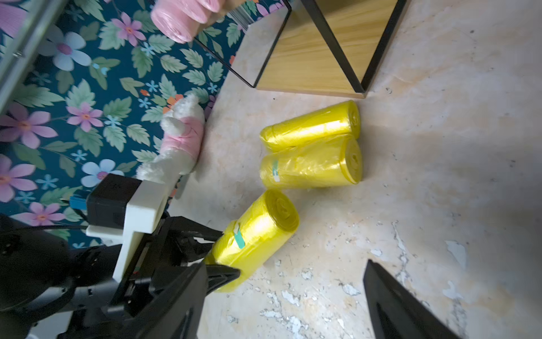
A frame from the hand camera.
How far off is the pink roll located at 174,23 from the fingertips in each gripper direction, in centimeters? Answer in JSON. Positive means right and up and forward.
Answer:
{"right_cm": -14.5, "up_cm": 13.4, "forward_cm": 24.1}
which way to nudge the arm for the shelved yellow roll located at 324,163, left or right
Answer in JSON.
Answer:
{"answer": "right"}
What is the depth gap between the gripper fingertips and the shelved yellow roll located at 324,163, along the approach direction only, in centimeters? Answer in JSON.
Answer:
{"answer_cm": 12.2}
